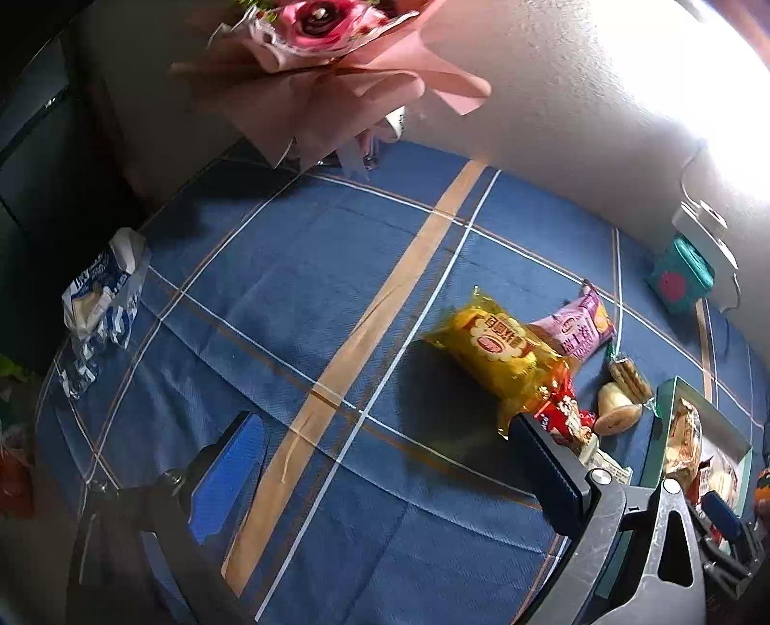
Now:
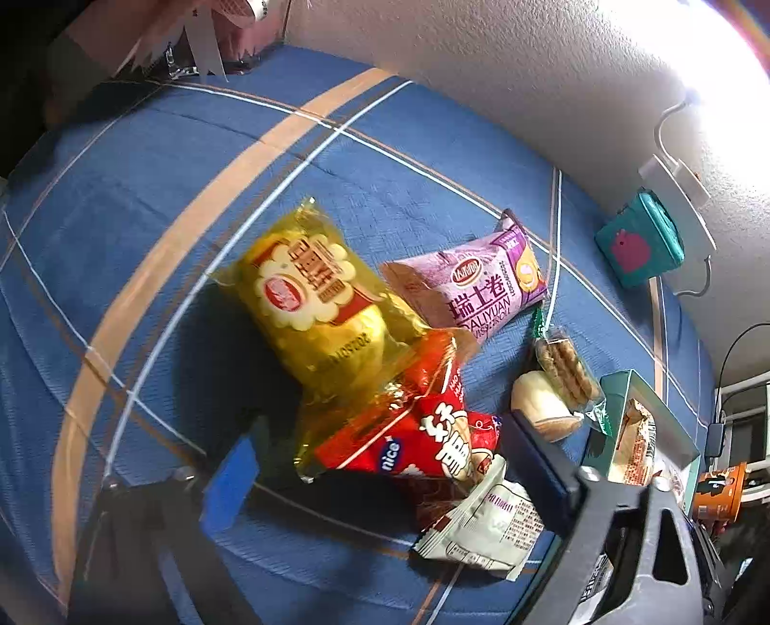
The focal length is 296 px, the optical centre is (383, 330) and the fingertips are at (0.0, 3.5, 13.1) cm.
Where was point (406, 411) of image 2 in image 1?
[549, 401]
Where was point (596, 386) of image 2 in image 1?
[649, 387]
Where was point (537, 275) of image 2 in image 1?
[607, 321]
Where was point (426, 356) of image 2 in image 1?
[555, 373]
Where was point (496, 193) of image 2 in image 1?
[575, 262]
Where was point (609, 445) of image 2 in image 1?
[664, 432]
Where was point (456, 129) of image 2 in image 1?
[540, 211]
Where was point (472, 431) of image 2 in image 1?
[579, 416]
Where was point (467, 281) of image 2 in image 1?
[569, 331]
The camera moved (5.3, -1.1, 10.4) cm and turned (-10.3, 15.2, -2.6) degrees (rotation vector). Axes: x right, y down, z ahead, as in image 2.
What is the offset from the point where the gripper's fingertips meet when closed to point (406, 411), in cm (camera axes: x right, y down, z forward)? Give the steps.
In image 1: (549, 401)
Lens distortion: too large to triangulate
Estimated depth ≈ 10.2 cm
Right of the camera = (x − centre x) × depth / focal length = (406 − 383) × 10.2 / 296 = 0.8 cm
Down from the camera = (y − centre y) × depth / focal length = (411 − 330) × 10.2 / 296 = 2.8 cm
From the fingertips = (right, down, depth) − fingertips = (0.8, 2.8, 10.2) − (0.0, 3.5, 13.1) = (0.8, -0.7, -2.9) cm
Between the fingers? maybe
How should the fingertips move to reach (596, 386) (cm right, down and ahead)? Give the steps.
In image 1: (649, 387)
Lens distortion: too large to triangulate
Estimated depth ≈ 13.6 cm
Right of the camera ≈ 12.3 cm
Down from the camera ≈ 3.2 cm
From the fingertips = (right, down, depth) − fingertips = (12.3, 3.2, 13.6) − (0.0, 3.5, 13.1) = (12.3, -0.3, 0.5) cm
Between the fingers? no
